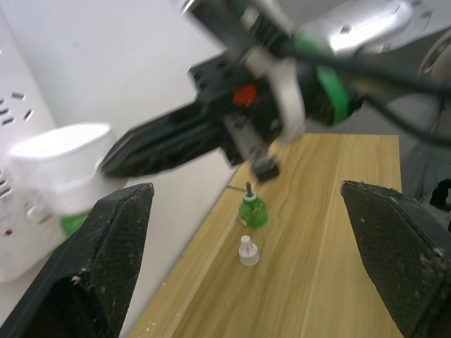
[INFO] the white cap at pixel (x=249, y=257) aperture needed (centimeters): 2.6
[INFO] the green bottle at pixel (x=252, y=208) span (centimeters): 7.5
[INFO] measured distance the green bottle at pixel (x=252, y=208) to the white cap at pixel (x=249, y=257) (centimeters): 8.5
